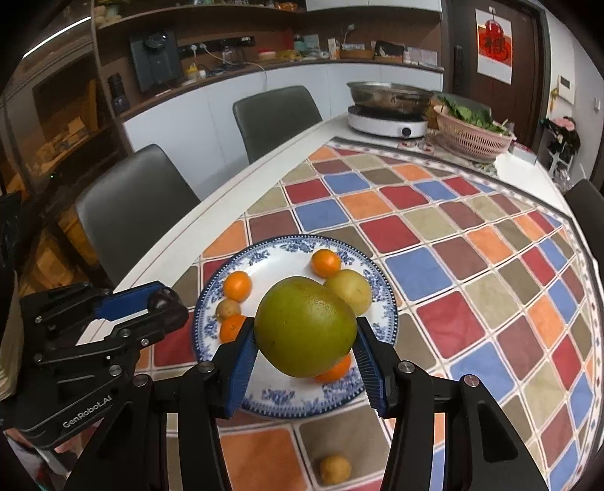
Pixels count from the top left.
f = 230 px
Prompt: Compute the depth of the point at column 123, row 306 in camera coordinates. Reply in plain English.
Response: Estimated at 12.5cm.

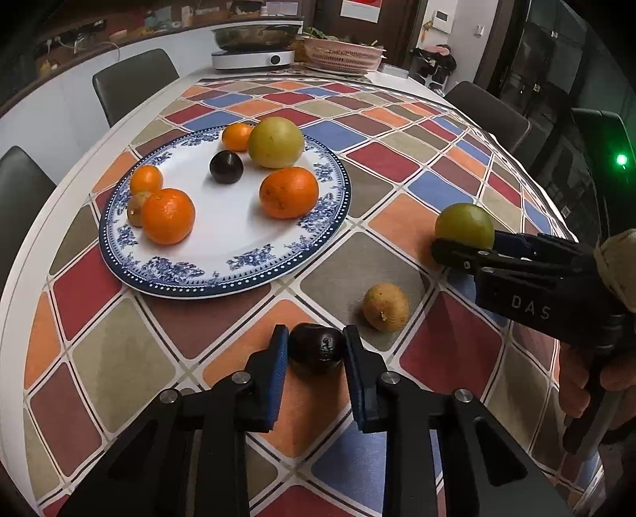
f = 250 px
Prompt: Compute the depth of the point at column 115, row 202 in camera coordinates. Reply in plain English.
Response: Estimated at 15.7cm.

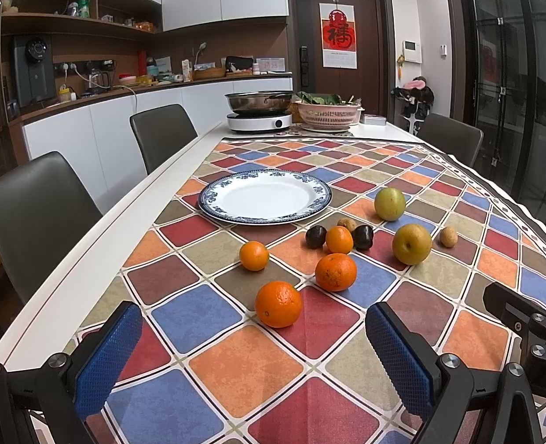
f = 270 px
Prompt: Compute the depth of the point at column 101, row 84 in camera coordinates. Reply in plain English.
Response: Estimated at 130.2cm.

